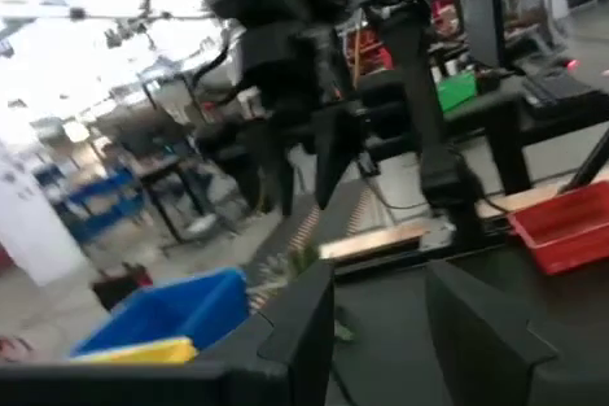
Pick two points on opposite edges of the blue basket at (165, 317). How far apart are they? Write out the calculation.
True size ≈ 16.6 cm
Edges: (83, 341), (246, 300)
Apparent size = √((246 − 83)² + (341 − 300)²) = 168 px
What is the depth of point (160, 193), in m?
4.447
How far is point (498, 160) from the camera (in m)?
1.070
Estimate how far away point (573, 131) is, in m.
0.963
